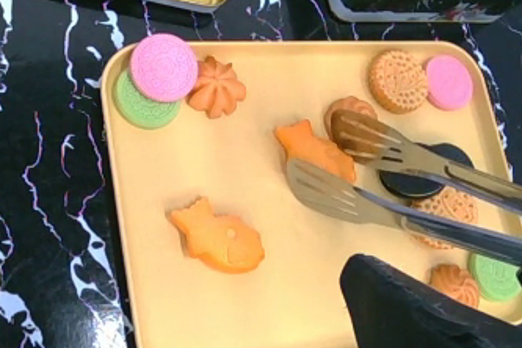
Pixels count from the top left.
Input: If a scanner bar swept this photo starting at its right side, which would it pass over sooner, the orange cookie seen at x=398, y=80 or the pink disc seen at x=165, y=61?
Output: the orange cookie
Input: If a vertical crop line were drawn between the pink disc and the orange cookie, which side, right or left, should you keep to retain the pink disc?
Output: left
